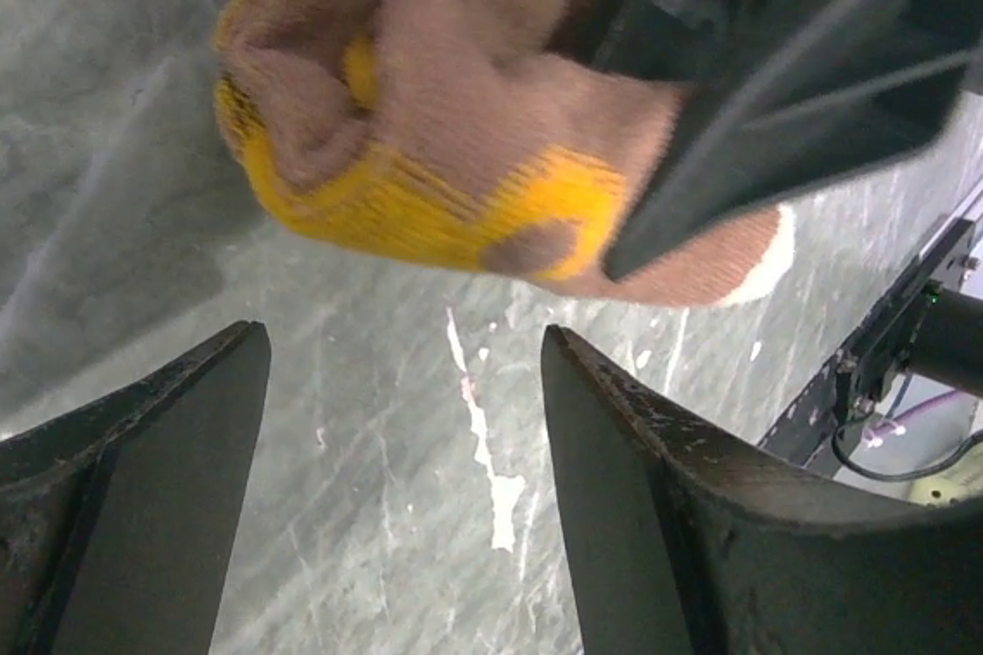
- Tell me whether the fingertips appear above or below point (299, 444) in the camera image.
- above
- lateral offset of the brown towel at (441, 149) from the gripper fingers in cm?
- right by 0.8 centimeters
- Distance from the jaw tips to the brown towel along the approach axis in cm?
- 0.6 centimeters
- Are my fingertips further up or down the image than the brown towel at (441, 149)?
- down
